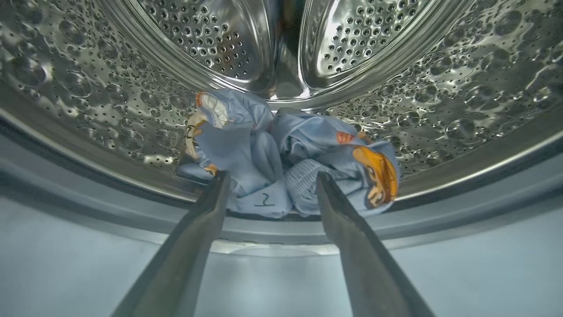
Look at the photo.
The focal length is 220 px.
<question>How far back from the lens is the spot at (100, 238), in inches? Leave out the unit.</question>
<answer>5.3</answer>
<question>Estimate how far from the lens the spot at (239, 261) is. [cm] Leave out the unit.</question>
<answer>15.3</answer>
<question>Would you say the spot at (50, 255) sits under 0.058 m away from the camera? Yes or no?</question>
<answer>No.</answer>
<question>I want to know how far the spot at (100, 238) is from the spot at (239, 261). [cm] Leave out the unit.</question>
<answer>9.2</answer>
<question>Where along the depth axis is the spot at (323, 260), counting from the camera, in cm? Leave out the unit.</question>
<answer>15.2</answer>
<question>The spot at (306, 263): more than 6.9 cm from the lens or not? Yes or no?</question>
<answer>Yes.</answer>
